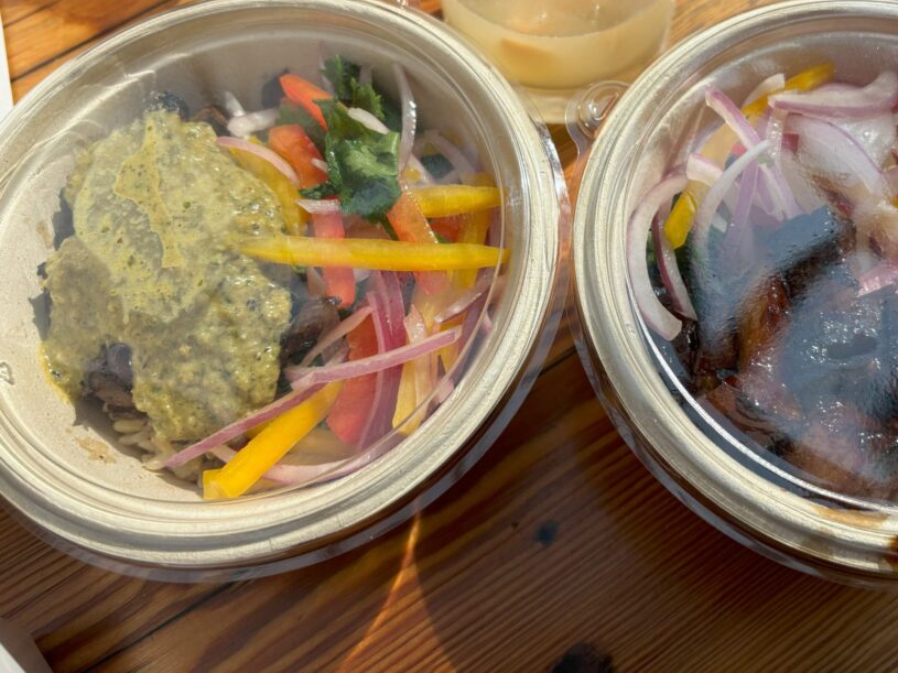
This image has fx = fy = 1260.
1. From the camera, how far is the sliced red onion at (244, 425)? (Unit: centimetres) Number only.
34.3
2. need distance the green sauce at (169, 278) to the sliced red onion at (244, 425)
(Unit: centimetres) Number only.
4.6
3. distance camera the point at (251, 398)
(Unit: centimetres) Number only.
34.5
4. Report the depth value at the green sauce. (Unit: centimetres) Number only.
34.8
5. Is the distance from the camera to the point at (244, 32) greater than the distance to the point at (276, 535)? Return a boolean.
true
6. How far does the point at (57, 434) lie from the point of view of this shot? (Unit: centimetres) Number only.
34.8
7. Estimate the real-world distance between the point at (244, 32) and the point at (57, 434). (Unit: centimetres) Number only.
13.2
